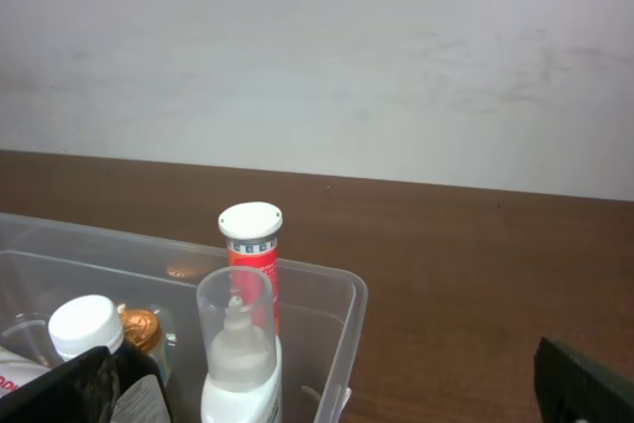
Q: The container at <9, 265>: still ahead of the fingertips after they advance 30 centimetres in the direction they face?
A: no
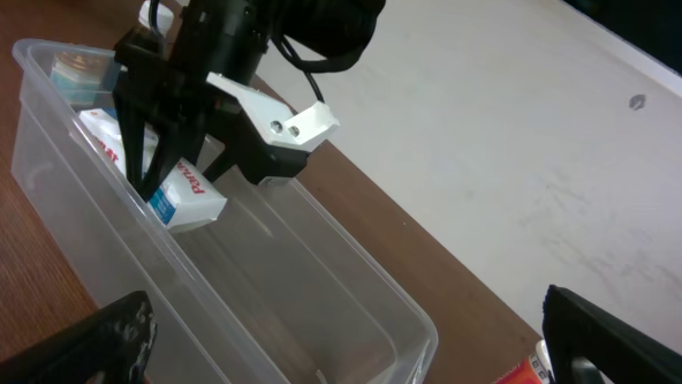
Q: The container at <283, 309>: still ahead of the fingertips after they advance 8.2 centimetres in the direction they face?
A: yes
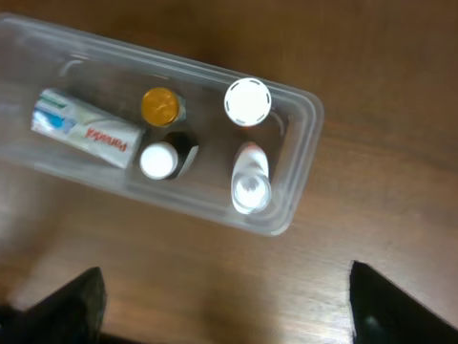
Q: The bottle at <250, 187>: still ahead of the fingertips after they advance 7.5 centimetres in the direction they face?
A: yes
